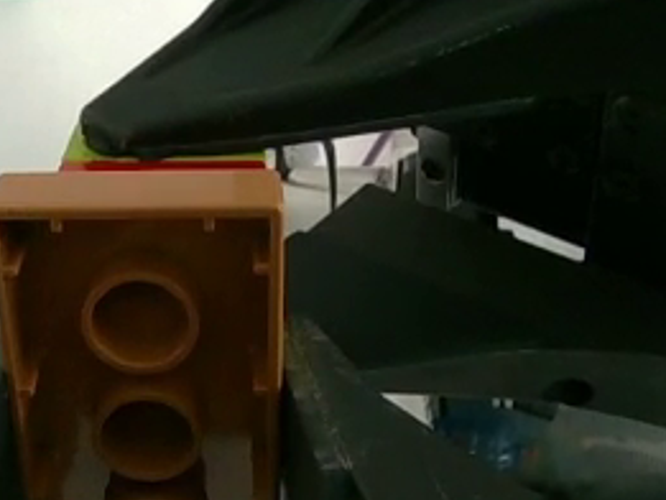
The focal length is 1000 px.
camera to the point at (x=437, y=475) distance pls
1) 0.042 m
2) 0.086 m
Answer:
2)
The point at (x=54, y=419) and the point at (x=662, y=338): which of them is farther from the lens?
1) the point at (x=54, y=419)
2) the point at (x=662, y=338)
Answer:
2)
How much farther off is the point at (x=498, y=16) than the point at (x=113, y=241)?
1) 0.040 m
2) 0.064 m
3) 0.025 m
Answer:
1)
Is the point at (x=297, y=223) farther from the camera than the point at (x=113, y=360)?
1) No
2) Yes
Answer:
2)
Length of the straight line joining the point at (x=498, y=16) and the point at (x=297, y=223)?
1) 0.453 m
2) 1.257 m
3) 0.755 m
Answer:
1)
